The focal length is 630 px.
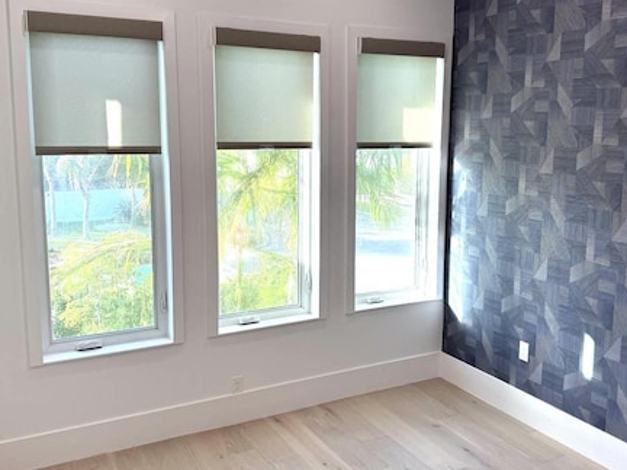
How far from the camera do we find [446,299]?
13.6 feet

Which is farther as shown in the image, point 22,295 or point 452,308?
point 452,308

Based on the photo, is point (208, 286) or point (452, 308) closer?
point (208, 286)

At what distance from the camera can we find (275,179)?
11.8 ft

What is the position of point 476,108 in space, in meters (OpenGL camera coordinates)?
(0.99, 0.77, -3.74)

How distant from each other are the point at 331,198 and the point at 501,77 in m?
1.19

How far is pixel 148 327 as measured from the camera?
3.40m

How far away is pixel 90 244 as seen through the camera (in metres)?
3.19

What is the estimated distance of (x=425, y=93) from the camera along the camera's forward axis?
388 centimetres

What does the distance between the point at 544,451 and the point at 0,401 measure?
2.72 metres

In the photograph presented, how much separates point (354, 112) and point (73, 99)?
4.98 ft

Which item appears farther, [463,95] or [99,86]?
[463,95]

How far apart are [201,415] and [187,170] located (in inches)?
52.7

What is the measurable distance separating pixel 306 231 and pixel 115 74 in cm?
137

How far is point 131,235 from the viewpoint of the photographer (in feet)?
10.7

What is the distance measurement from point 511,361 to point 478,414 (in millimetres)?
367

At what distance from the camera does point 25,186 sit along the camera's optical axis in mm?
2928

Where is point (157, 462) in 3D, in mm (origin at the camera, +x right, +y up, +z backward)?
(-775, -1129, -3192)

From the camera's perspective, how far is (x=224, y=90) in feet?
10.8

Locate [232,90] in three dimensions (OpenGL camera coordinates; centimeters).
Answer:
(-43, 77, -332)

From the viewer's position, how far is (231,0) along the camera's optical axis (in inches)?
127
